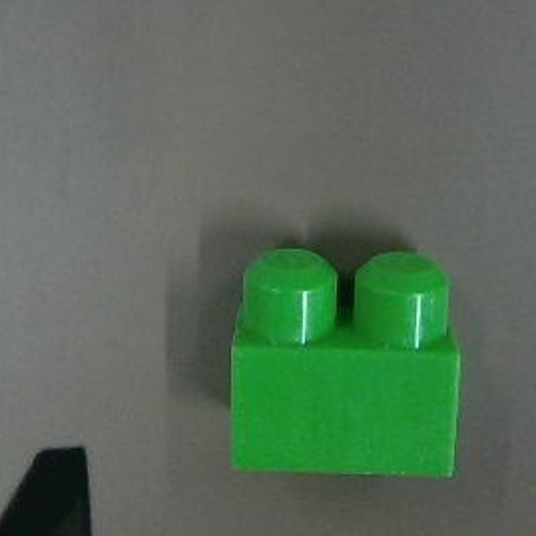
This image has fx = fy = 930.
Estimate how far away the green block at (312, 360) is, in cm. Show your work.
Real size ≈ 6.1 cm
Opposite edges: (231, 358), (458, 366)
Size in the image = √((458 − 231)² + (366 − 358)²) = 227 px
Depth = focal length × real size ÷ size in the image = 930 × 6.1 ÷ 227 = 25.0 cm
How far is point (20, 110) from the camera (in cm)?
27.0
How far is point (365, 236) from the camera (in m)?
0.278
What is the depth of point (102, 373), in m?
0.290
